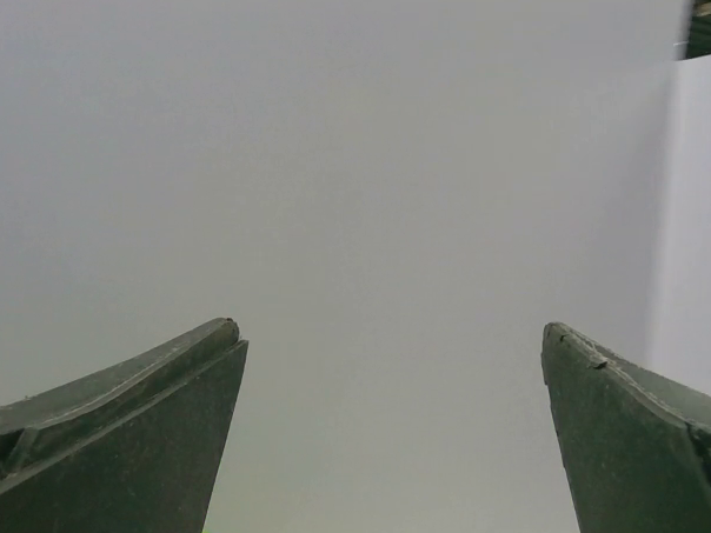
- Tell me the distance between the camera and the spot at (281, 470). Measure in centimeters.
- 56.2 cm
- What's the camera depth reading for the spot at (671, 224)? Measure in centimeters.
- 70.4 cm
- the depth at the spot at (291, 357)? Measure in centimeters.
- 55.0 cm
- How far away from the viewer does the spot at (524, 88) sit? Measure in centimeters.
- 59.7 cm
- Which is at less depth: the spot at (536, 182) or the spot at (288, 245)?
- the spot at (288, 245)
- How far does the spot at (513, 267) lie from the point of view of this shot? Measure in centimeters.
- 62.5 cm
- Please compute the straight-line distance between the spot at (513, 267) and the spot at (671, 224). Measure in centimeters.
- 28.5 cm
